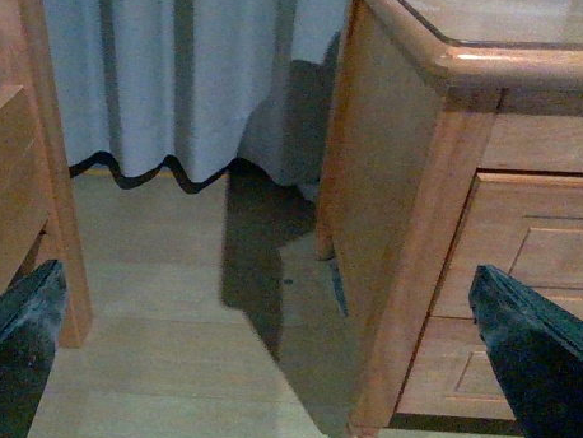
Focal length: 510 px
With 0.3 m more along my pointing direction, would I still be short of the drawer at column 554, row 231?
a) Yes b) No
b
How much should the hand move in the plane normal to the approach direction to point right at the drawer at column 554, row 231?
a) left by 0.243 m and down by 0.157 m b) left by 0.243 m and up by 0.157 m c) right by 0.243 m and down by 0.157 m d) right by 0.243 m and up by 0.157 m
c
